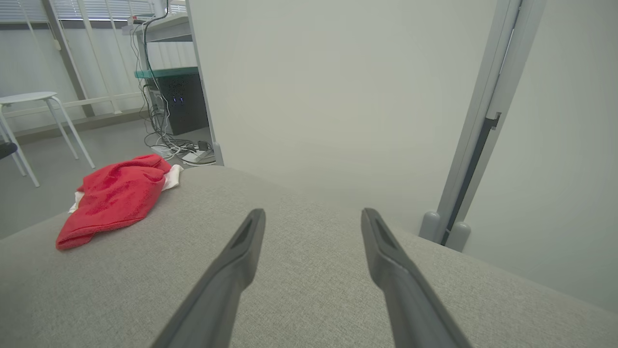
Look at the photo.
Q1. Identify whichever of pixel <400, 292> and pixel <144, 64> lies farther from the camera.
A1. Pixel <144, 64> sits farther back.

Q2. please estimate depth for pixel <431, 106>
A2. 530 mm or so.

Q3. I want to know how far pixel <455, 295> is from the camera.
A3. Pixel <455, 295> sits about 257 mm away.

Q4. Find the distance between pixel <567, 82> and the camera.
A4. The camera is 376 mm from pixel <567, 82>.

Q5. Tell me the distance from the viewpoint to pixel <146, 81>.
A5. It's 1864 mm away.

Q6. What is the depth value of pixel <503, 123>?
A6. 458 mm, roughly.

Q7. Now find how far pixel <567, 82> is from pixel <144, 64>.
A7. Straight line: 2322 mm.

